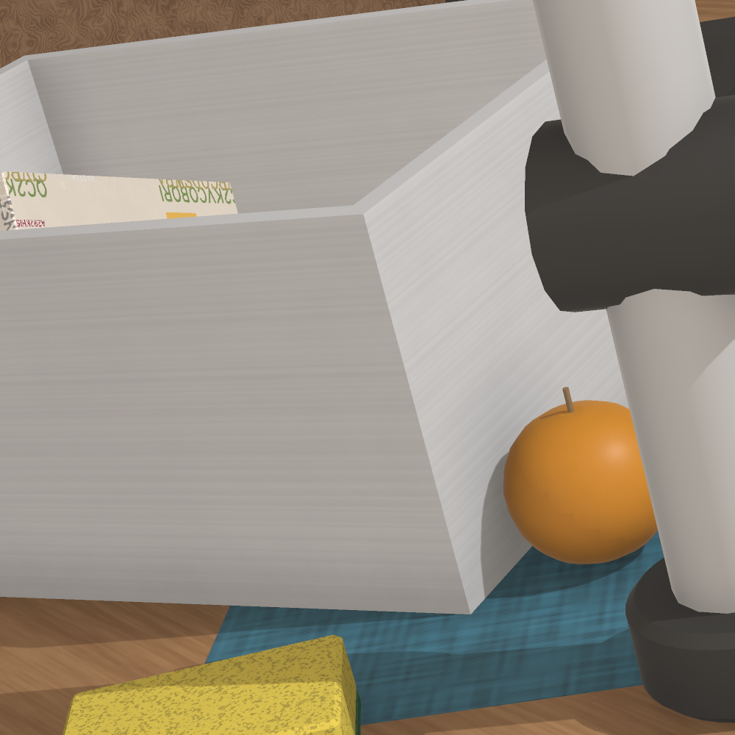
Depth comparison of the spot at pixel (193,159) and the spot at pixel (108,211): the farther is the spot at pixel (193,159).
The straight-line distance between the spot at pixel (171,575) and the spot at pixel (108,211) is 19.6 cm.
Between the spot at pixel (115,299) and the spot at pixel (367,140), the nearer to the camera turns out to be the spot at pixel (115,299).
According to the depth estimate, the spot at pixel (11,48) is 171.5 cm from the camera.
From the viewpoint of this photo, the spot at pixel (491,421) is 95.7 cm away.
